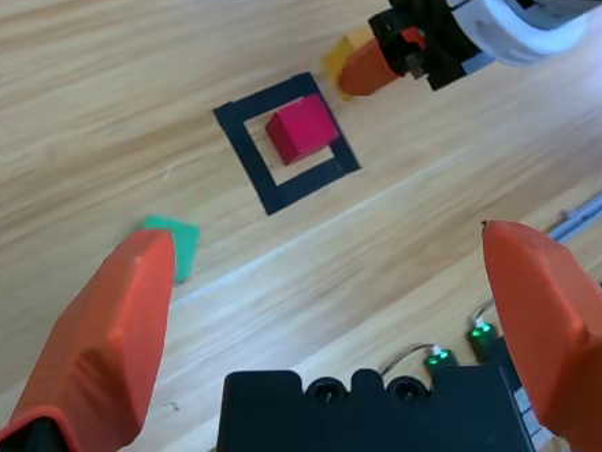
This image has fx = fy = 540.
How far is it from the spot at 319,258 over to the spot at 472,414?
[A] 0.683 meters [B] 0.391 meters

B

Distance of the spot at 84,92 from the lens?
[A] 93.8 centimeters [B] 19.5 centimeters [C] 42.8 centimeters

C

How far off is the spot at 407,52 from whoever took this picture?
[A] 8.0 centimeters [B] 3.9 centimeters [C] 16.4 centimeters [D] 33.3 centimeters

D

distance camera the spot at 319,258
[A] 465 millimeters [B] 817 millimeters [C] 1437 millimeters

A

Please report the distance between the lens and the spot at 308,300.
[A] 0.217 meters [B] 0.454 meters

B

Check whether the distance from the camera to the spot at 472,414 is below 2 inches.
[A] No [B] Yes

A

